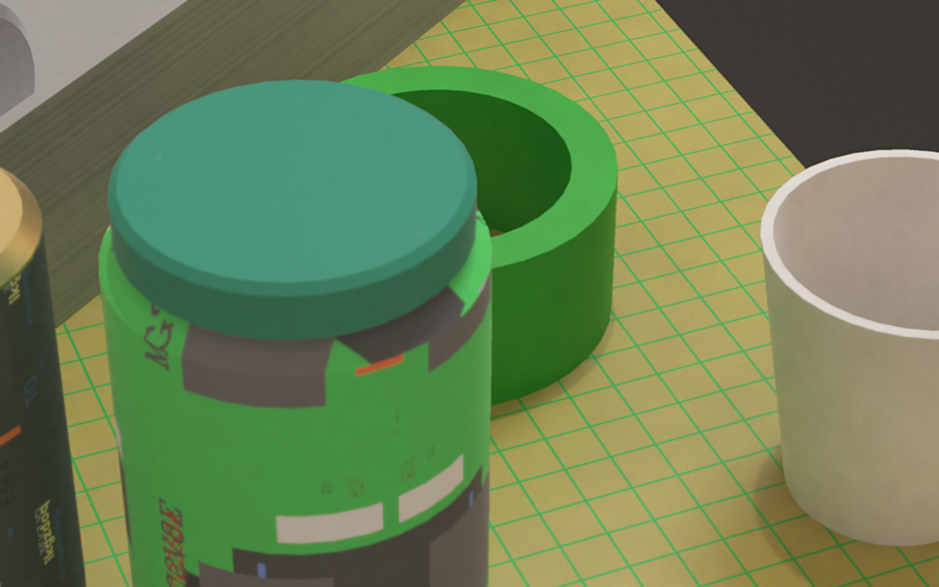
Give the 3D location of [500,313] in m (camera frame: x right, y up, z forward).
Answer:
(0.008, -0.005, 0.698)

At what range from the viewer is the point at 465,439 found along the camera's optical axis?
56.5 centimetres

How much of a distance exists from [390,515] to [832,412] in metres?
0.141

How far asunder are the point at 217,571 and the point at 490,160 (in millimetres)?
234

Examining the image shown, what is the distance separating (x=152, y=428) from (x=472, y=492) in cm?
7.5

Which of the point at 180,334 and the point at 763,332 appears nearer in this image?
the point at 180,334

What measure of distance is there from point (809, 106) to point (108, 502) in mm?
863

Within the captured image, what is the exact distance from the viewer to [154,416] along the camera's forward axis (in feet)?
1.798

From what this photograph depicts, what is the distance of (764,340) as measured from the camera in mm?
741

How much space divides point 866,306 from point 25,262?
240 mm

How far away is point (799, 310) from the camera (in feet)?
2.075

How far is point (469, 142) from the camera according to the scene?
766 millimetres

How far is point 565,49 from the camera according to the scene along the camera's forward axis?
33.97 inches

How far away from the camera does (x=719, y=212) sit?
0.790 meters

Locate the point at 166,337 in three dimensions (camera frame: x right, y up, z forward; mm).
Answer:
(-62, -9, 533)

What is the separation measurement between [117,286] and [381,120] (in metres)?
0.068

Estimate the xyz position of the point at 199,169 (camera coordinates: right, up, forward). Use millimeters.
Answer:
(-58, 26, 549)

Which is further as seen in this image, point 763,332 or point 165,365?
point 763,332

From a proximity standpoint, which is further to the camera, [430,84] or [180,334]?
[430,84]

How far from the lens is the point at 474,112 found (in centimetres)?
75.9

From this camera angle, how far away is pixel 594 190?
71.6cm
